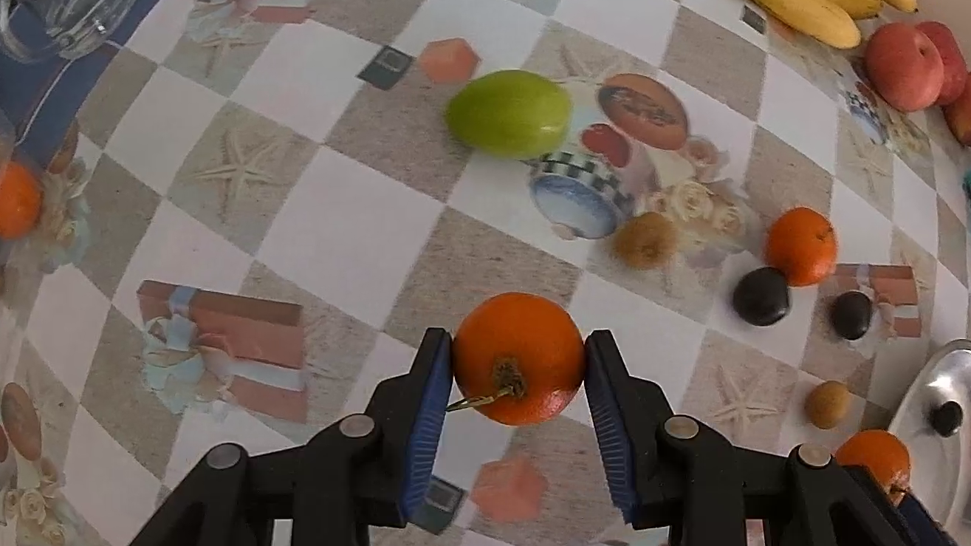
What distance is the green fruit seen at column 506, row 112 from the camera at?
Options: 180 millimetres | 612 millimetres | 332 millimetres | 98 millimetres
180 millimetres
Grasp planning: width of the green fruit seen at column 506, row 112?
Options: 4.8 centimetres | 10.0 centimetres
4.8 centimetres
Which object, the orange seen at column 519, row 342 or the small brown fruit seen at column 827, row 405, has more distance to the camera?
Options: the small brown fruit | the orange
the small brown fruit
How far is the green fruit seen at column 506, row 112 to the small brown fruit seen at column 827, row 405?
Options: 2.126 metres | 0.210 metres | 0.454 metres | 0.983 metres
0.210 metres
